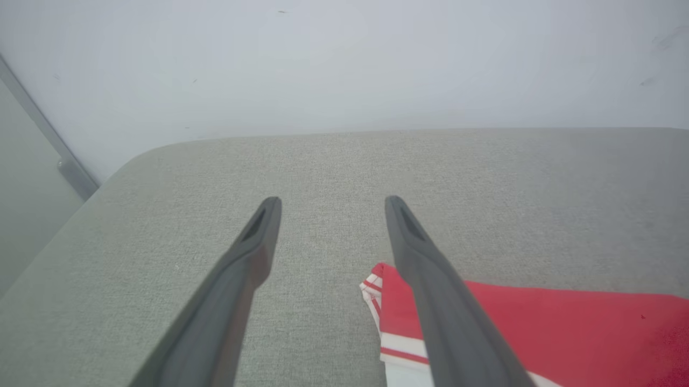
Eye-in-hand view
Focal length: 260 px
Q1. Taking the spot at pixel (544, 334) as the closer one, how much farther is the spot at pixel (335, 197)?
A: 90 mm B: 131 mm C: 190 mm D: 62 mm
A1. B

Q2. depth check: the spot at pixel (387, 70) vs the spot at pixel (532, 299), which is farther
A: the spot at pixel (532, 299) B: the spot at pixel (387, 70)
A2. B

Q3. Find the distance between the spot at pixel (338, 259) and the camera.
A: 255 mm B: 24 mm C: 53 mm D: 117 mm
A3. A

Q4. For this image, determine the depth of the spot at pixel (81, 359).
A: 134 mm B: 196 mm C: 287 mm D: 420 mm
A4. B

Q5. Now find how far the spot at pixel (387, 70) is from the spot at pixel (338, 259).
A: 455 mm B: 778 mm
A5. A

